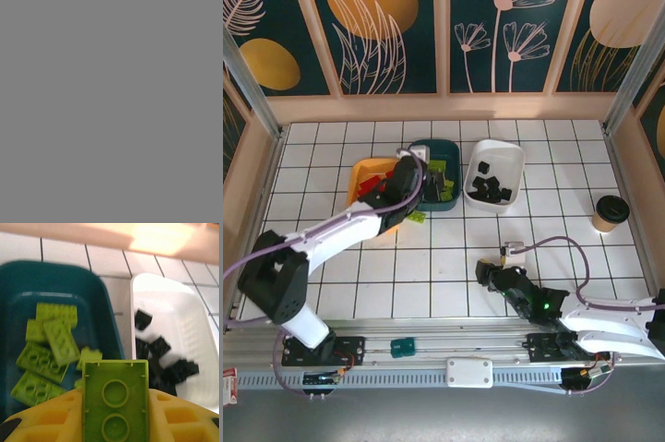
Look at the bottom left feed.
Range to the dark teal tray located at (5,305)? Along the camera's viewing axis, the dark teal tray located at (5,305) is 10.7 in out.
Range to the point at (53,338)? Along the camera's viewing axis, the point at (53,338) is 9.9 in out.
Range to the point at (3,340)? Along the camera's viewing axis, the point at (3,340) is 9.9 in out.
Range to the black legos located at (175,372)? Along the camera's viewing axis, the black legos located at (175,372) is 10.9 in out.
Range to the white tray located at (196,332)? Along the camera's viewing axis, the white tray located at (196,332) is 14.0 in out.
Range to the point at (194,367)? Along the camera's viewing axis, the point at (194,367) is 12.2 in out.
